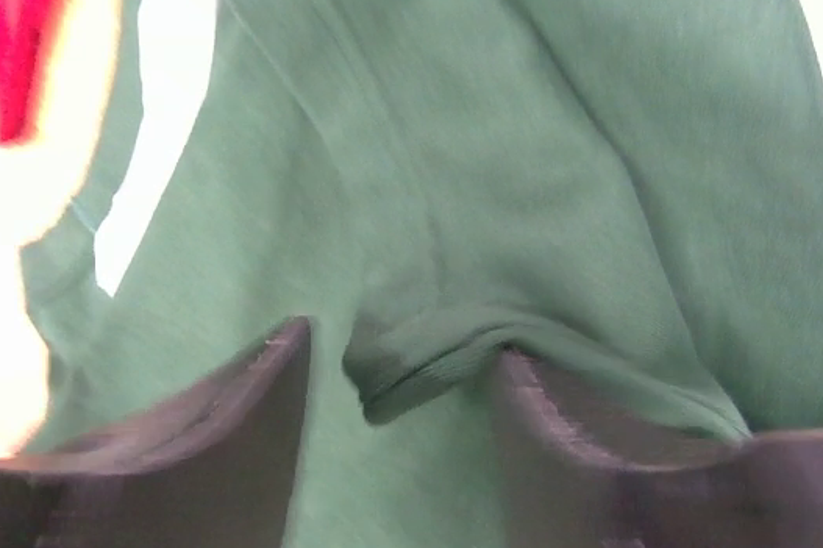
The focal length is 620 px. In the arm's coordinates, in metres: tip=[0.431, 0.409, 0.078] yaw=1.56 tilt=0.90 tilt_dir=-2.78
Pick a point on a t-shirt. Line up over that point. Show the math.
T-shirt: at (461, 116)
Spot straight below the gripper: (424, 318)
Error right in the image ≈ 0.009 m
Error up in the image ≈ 0.053 m
Image right, in the arm's axes = (cos(yaw), sin(yaw)) = (cos(1.56), sin(1.56)) = (0.011, 1.000)
Image up, in the arm's axes = (-sin(yaw), cos(yaw)) = (-1.000, 0.011)
Move = error right · image right + error up · image up = 0.009 · (0.011, 1.000) + 0.053 · (-1.000, 0.011) = (-0.053, 0.010) m
New position = tip + move = (0.431, 0.409) + (-0.053, 0.010) = (0.378, 0.419) m
Distance to move = √((-0.053)² + 0.010²) = 0.054 m
Lined up before moving (within 0.02 m)? 0.054 ≥ 0.02, so no
